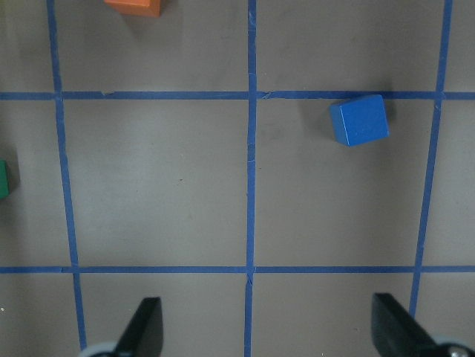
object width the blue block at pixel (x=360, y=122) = 0.06 m
